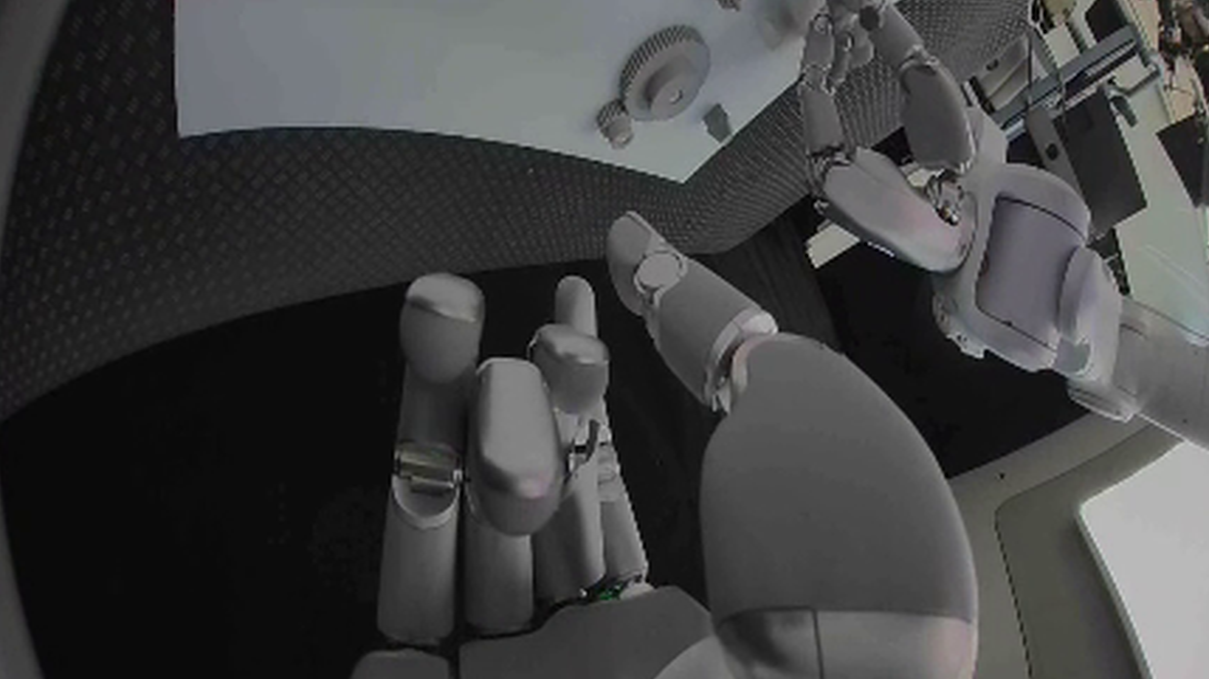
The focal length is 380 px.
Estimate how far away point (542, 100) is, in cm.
18.6
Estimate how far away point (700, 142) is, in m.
0.324
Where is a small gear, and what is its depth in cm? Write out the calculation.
Location: (669, 71)
Endpoints: (628, 112), (700, 40)
Span in the image = √((700 − 628)² + (112 − 40)²) = 102 px
Physical span ≈ 5.6 cm
Distance from the camera = focal length × physical span / span in the image = 380 × 5.6 / 102 = 20.9 cm
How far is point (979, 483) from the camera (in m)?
1.926
